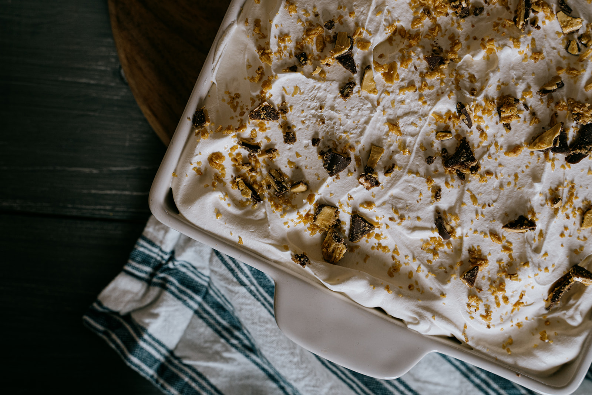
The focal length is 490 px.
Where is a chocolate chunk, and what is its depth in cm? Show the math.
Location: (520, 225)
Opposite edges: (501, 227), (535, 224)
Apparent size = sqrt((535 - 501)^2 + (227 - 224)^2) = 34 px
Physical size: about 1.8 cm
Depth = focal length * physical size / apparent size = 490 * 1.8 / 34 = 25.9 cm
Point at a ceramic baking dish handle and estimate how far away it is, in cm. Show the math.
Location: (345, 331)
Opposite edges: (274, 298), (416, 362)
Apparent size = sqrt((416 - 274)^2 + (362 - 298)^2) = 156 px
Physical size: about 8.4 cm
Depth = focal length * physical size / apparent size = 490 * 8.4 / 156 = 26.4 cm
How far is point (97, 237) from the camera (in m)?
0.35
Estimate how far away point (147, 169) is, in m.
0.34
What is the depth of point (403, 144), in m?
0.26
